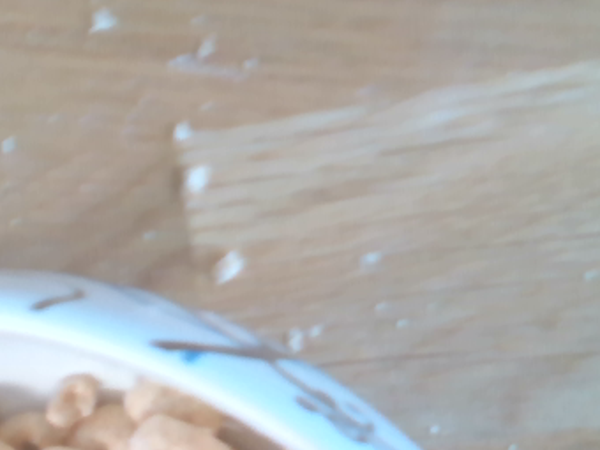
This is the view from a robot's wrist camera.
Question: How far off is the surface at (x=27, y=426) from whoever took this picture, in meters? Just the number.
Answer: 0.162

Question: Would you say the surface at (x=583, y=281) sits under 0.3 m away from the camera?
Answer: yep

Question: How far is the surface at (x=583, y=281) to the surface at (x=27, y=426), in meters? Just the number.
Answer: 0.084

